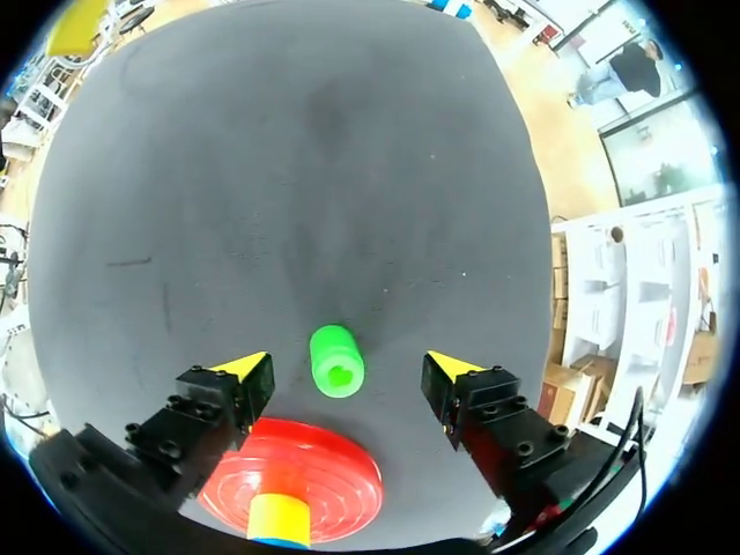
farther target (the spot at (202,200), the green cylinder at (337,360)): The spot at (202,200).
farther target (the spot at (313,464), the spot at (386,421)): The spot at (386,421).
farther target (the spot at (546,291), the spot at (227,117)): The spot at (546,291).
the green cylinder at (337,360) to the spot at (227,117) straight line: 7 inches.
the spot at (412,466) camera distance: 6 inches.
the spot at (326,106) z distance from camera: 6 inches.
